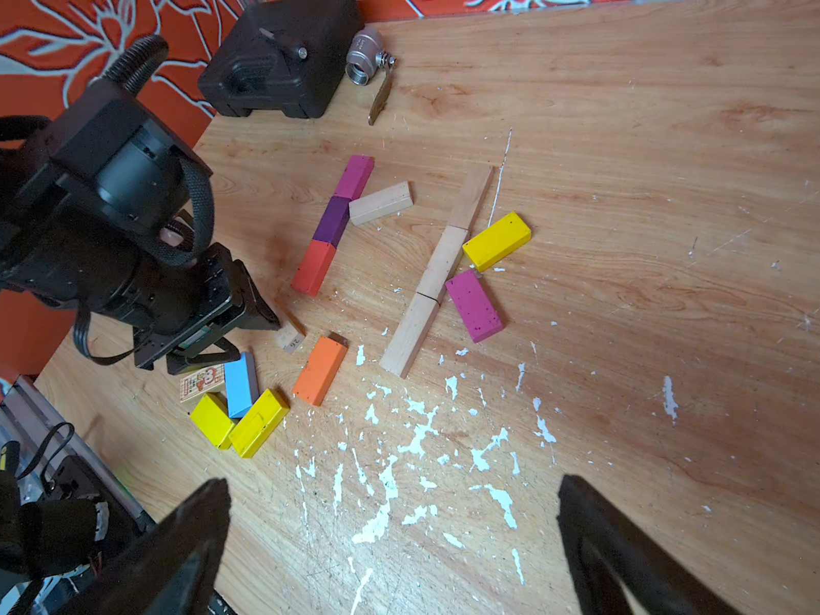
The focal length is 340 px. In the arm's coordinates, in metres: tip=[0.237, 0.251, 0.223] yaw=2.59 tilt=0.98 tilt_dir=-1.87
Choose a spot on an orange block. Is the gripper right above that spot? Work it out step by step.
Orange block: pixel (328, 353)
Where the gripper would land: (489, 492)
Error right in the picture ≈ -0.143 m
Error up in the picture ≈ 0.116 m
Picture right, in the arm's axes = (cos(yaw), sin(yaw)) = (cos(2.59), sin(2.59)) = (-0.852, 0.524)
Picture up, in the arm's axes = (-sin(yaw), cos(yaw)) = (-0.524, -0.852)
Move = error right * picture right + error up * picture up = -0.143 * (-0.852, 0.524) + 0.116 * (-0.524, -0.852) = (0.061, -0.174) m
Goal = tip + move = (0.237, 0.251) + (0.061, -0.174) = (0.298, 0.077) m
Distance to move = sqrt(0.061^2 + (-0.174)^2) = 0.184 m
Lined up (within 0.02 m)? 0.184 >= 0.02, so no
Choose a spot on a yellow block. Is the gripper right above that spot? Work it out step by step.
Yellow block: pixel (506, 236)
Where the gripper would land: (489, 492)
Error right in the picture ≈ 0.042 m
Error up in the picture ≈ 0.204 m
Picture right, in the arm's axes = (cos(yaw), sin(yaw)) = (cos(2.59), sin(2.59)) = (-0.852, 0.524)
Picture up, in the arm's axes = (-sin(yaw), cos(yaw)) = (-0.524, -0.852)
Move = error right * picture right + error up * picture up = 0.042 * (-0.852, 0.524) + 0.204 * (-0.524, -0.852) = (-0.143, -0.152) m
Goal = tip + move = (0.237, 0.251) + (-0.143, -0.152) = (0.094, 0.099) m
Distance to move = sqrt((-0.143)^2 + (-0.152)^2) = 0.209 m
Lined up (within 0.02 m)? 0.209 >= 0.02, so no
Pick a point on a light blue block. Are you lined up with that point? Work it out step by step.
Light blue block: pixel (239, 372)
Where the gripper would land: (489, 492)
Error right in the picture ≈ -0.252 m
Error up in the picture ≈ 0.107 m
Picture right, in the arm's axes = (cos(yaw), sin(yaw)) = (cos(2.59), sin(2.59)) = (-0.852, 0.524)
Picture up, in the arm's axes = (-sin(yaw), cos(yaw)) = (-0.524, -0.852)
Move = error right * picture right + error up * picture up = -0.252 * (-0.852, 0.524) + 0.107 * (-0.524, -0.852) = (0.159, -0.223) m
Goal = tip + move = (0.237, 0.251) + (0.159, -0.223) = (0.396, 0.028) m
Distance to move = sqrt(0.159^2 + (-0.223)^2) = 0.274 m
Lined up (within 0.02 m)? 0.274 >= 0.02, so no
